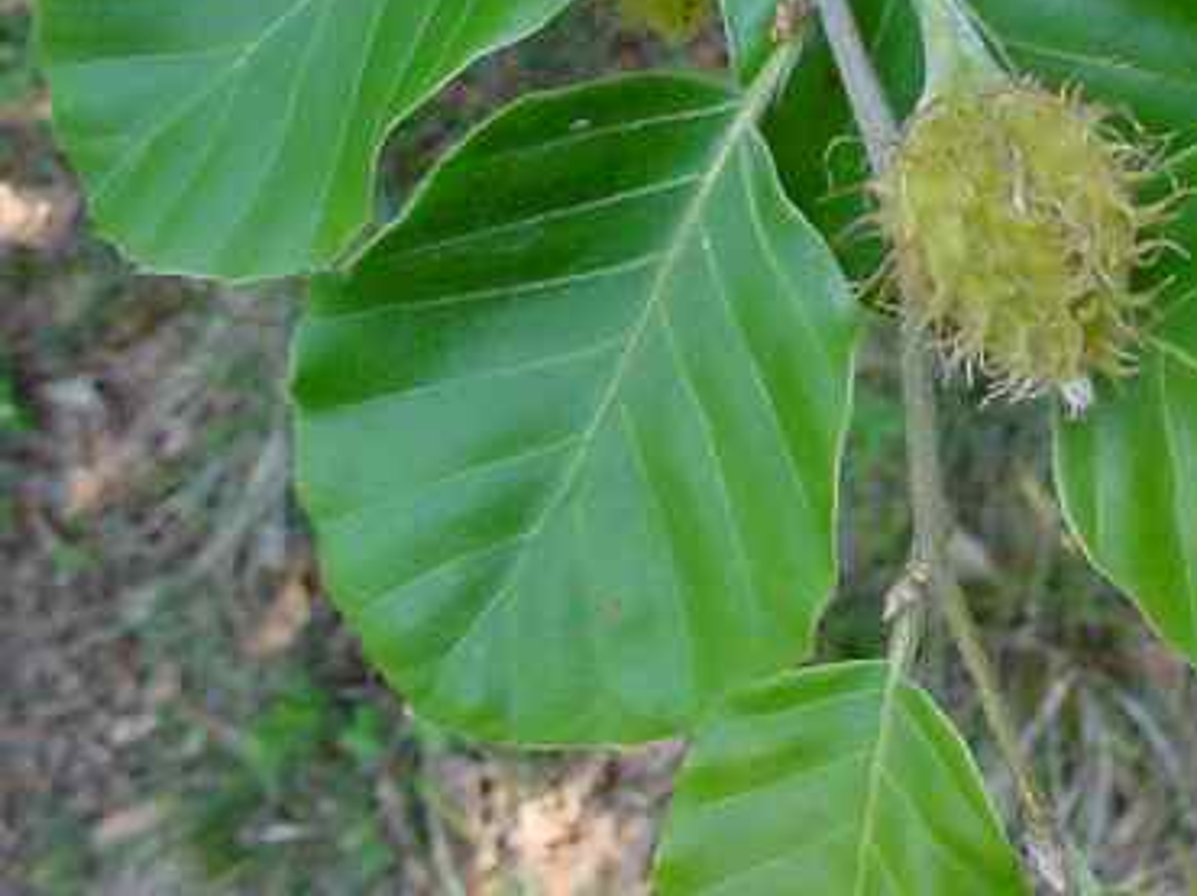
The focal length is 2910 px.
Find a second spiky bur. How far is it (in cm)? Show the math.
Position in the image: (1023, 234)
Endpoints: (972, 85), (1082, 409)
Size in pixels = sqrt((1082 - 972)^2 + (409 - 85)^2) = 342 px
Actual size ≈ 2.3 cm
Depth = focal length * actual size / size in pixels = 2910 * 2.3 / 342 = 19.6 cm
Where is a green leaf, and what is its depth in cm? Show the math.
Position in the image: (580, 418)
Endpoints: (516, 742), (658, 76)
Size in pixels = sqrt((658 - 516)^2 + (742 - 76)^2) = 681 px
Actual size ≈ 5.2 cm
Depth = focal length * actual size / size in pixels = 2910 * 5.2 / 681 = 22.2 cm
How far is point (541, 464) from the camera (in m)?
0.221
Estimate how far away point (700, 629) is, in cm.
21.8
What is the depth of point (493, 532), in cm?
22.1
